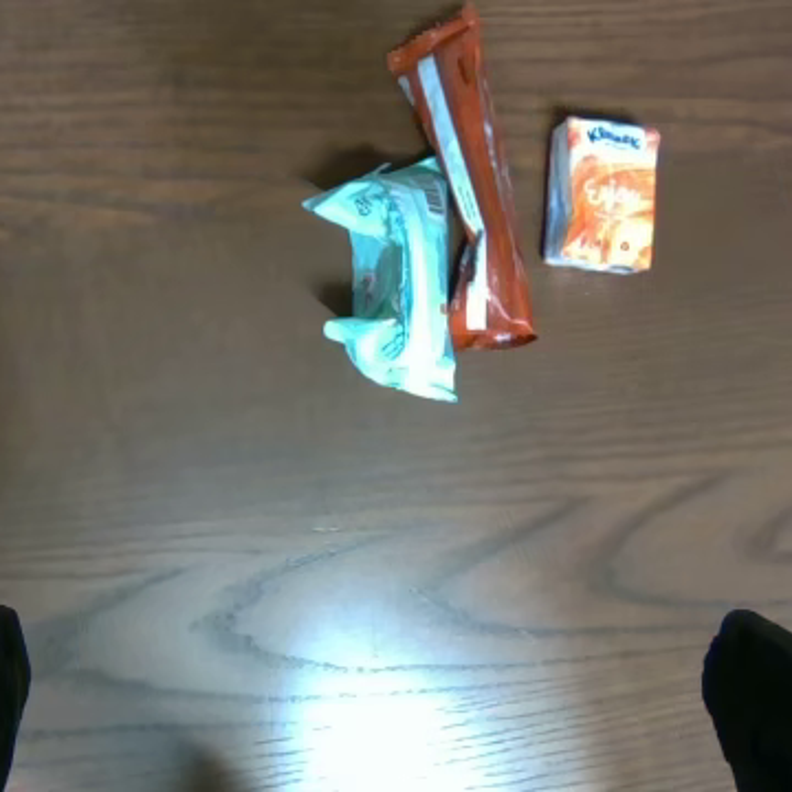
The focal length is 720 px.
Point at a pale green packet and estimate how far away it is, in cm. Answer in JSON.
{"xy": [388, 207], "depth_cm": 33.5}
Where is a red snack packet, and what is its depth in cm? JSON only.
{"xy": [436, 62], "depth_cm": 36.4}
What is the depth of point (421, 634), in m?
0.385
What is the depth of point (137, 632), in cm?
37.1
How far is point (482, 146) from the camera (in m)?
0.357
